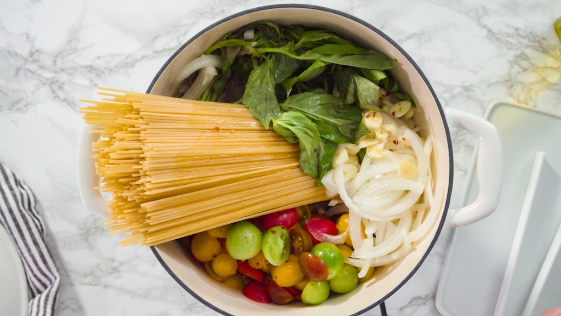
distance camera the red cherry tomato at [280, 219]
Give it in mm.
571 mm

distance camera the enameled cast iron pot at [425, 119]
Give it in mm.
559 mm

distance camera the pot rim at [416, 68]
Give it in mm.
517 mm

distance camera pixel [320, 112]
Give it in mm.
561 mm

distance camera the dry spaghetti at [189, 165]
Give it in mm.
538 mm

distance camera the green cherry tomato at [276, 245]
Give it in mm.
552 mm

